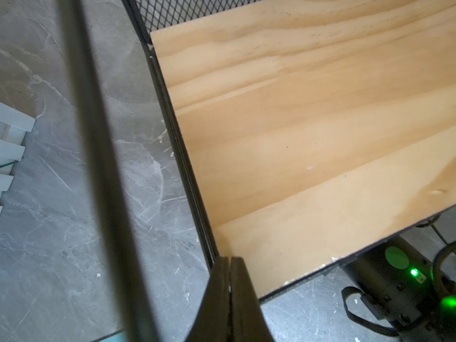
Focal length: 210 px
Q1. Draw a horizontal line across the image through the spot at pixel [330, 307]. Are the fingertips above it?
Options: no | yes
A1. yes

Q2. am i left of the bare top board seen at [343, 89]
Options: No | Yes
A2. Yes

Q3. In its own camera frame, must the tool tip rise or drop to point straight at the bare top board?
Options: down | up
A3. up

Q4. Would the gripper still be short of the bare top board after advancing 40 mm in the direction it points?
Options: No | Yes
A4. Yes

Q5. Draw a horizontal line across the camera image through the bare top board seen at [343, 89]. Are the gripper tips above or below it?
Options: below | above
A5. below

